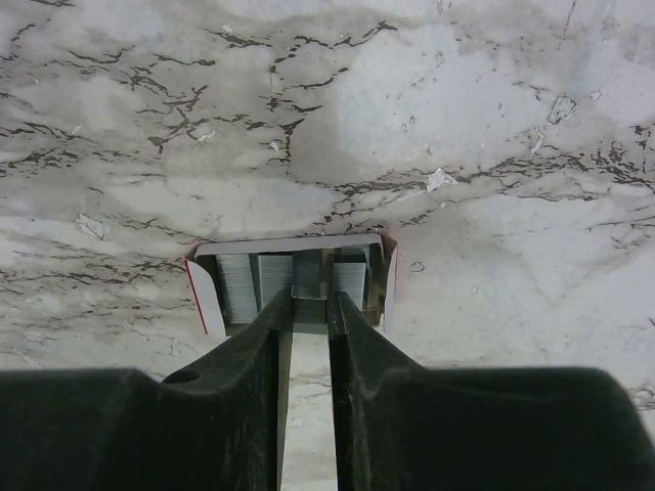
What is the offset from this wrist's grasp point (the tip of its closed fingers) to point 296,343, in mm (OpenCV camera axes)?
(-8, 25, 31)

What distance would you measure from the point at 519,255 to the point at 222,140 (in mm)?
118

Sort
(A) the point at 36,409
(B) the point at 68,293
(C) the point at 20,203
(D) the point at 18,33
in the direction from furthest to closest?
1. (B) the point at 68,293
2. (C) the point at 20,203
3. (D) the point at 18,33
4. (A) the point at 36,409

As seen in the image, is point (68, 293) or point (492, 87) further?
point (68, 293)

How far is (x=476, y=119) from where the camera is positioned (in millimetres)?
126

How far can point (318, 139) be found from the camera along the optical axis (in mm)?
128

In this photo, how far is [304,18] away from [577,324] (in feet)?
0.559

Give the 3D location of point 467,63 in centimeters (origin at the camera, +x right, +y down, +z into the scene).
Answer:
(4.0, -5.4, 11.7)

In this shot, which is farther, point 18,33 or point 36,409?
point 18,33

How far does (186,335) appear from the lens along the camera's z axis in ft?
0.569

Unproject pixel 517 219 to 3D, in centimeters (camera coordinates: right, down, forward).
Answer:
(6.9, -1.0, 14.8)

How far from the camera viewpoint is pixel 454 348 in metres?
0.186

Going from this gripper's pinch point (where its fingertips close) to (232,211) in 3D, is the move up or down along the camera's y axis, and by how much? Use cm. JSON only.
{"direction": "up", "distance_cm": 3.1}

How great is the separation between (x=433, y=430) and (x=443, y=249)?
129 millimetres

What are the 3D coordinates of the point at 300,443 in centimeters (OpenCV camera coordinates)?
(-1.6, 11.0, 22.5)

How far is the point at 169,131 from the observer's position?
12.4cm

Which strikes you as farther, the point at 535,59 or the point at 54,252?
the point at 54,252

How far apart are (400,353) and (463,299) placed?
0.301ft

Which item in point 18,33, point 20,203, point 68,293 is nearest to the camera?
point 18,33

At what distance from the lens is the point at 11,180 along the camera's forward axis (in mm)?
131

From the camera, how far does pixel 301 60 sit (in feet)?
0.376

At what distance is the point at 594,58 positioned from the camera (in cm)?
11.8

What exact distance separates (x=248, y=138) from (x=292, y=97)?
1.9 centimetres

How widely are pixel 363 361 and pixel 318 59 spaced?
84 mm

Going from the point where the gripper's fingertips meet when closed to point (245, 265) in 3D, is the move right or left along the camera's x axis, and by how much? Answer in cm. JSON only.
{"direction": "left", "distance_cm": 2.4}

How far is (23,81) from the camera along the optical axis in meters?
0.114

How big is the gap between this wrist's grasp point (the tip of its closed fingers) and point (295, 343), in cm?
4.0
